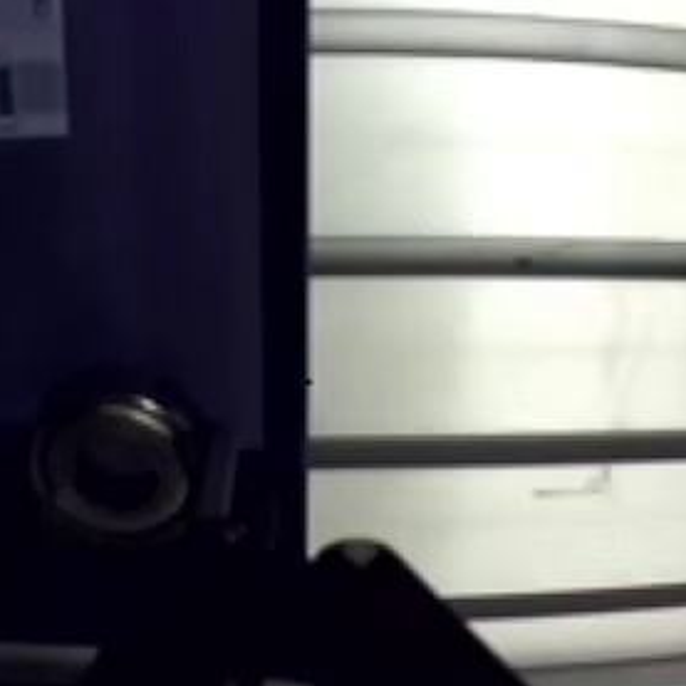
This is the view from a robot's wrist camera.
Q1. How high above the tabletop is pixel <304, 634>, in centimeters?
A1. 10.2 cm

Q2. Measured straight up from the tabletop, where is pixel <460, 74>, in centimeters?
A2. 0.0 cm

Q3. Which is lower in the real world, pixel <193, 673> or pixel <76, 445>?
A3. Pixel <76, 445>

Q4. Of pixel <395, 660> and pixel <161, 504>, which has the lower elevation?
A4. Pixel <161, 504>

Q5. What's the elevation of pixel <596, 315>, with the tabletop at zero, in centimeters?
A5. 0.0 cm

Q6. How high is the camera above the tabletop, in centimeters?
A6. 20.2 cm

